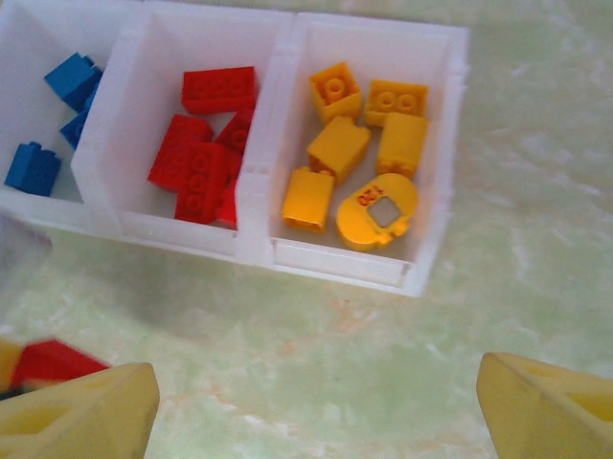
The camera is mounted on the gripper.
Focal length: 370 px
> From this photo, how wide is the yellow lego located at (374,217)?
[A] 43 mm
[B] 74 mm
A
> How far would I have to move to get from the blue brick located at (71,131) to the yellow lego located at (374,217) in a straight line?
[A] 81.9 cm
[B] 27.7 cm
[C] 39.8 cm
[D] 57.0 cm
B
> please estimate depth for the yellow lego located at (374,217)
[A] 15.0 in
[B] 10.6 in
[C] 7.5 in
B
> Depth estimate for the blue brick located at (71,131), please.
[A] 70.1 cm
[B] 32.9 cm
B
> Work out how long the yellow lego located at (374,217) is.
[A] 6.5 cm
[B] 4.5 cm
A
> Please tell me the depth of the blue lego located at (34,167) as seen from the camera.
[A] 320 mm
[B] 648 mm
A
